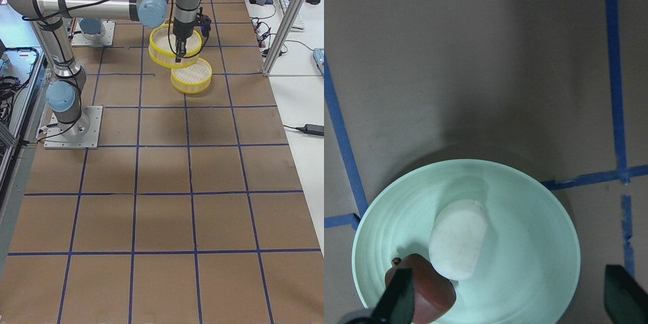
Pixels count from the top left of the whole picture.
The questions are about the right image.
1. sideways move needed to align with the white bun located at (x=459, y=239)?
3.2 cm to the left
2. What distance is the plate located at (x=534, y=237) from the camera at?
29.4 cm
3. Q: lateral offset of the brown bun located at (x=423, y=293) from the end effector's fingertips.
6.3 cm to the left
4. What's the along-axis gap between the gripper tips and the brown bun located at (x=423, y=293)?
9.6 cm
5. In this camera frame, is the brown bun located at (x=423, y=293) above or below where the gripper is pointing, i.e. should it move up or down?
down
